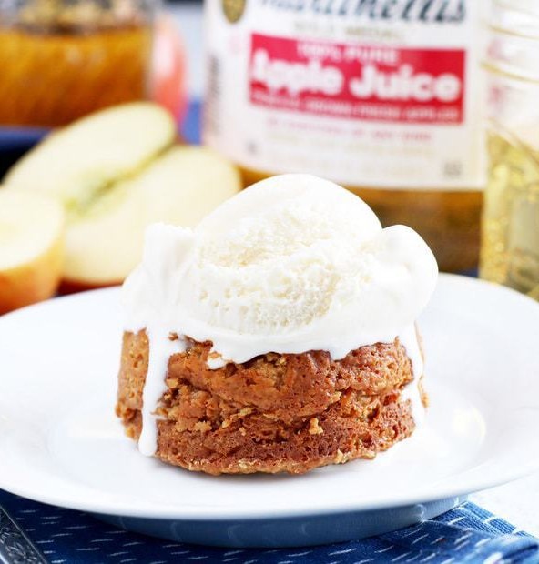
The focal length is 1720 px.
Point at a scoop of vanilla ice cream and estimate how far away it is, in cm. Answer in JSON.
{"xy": [282, 273], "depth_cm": 40.1}
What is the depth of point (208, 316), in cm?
40.5
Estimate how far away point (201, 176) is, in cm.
59.1
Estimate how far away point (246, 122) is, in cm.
58.0
